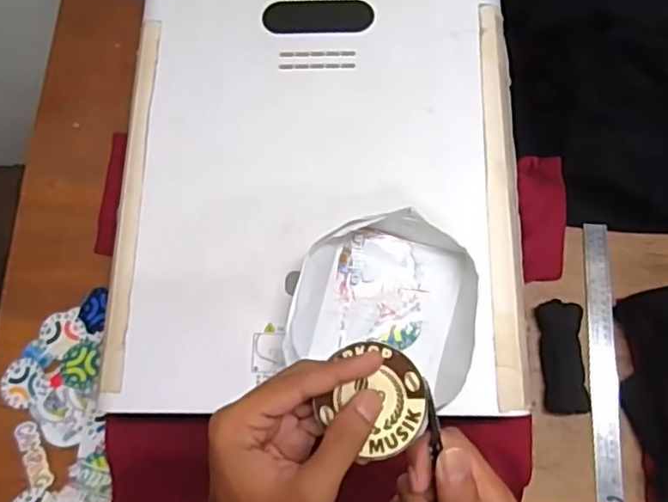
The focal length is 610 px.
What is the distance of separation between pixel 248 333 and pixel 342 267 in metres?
0.108

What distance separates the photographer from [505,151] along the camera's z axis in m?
0.619

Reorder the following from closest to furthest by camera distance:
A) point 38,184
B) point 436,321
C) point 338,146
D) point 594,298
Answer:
point 436,321
point 338,146
point 594,298
point 38,184

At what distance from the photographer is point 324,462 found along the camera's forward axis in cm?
31.9

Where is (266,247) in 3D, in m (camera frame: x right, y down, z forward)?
(-0.066, -0.003, 0.594)

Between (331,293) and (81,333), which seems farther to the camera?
(81,333)

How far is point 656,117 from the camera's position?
63.3 centimetres

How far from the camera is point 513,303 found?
573 millimetres

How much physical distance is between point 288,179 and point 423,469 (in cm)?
34.7

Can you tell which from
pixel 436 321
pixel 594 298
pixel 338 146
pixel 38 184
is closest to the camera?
pixel 436 321

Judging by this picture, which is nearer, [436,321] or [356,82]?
[436,321]

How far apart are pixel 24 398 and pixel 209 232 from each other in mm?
337

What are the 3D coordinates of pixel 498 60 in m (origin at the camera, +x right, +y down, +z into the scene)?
(0.177, -0.205, 0.644)

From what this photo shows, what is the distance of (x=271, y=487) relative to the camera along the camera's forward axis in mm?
322

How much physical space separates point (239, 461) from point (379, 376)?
0.088 metres

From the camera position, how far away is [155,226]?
0.612 m

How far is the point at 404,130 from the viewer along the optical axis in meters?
0.630

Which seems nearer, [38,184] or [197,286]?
[197,286]

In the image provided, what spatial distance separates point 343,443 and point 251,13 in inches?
20.59

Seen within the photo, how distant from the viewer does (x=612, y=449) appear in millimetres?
683

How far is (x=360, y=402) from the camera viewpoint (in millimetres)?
336

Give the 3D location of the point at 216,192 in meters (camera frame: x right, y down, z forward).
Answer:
(-0.119, -0.060, 0.615)

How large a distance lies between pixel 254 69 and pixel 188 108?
8.4cm
